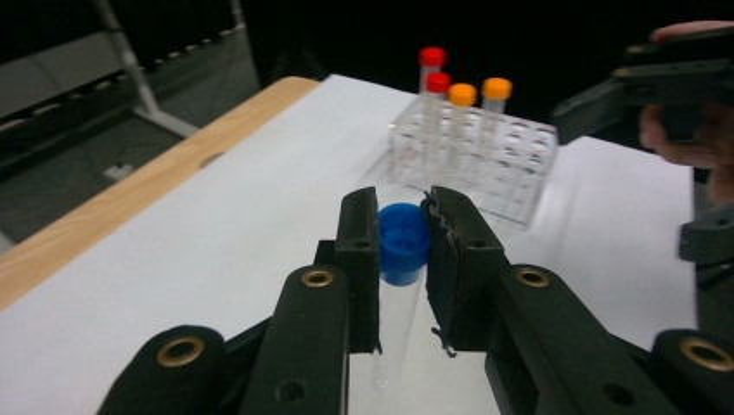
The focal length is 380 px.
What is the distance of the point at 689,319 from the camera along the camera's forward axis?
11.66 inches

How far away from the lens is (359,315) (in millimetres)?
76

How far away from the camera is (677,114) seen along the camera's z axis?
0.194 meters

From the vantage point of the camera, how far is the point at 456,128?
1.136ft

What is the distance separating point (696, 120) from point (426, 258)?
0.197m

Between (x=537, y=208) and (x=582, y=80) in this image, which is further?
(x=582, y=80)

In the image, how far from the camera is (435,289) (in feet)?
0.287

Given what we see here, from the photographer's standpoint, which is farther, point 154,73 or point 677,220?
point 154,73

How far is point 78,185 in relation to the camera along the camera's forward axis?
138.7cm

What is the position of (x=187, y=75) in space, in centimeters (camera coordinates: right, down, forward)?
(-97.3, -72.4, 203.2)

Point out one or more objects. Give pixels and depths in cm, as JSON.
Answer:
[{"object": "blue-capped tube", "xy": [402, 260], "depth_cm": 8.8}]

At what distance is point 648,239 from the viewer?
0.355 metres

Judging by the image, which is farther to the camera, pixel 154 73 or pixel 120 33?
pixel 154 73

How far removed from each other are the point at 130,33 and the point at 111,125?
1.930 ft

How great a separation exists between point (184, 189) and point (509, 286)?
42.8 cm

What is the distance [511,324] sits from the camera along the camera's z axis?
0.063 metres

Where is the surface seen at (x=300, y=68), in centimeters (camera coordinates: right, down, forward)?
(-26.4, -55.5, 148.7)

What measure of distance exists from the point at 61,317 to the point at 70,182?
1400 mm
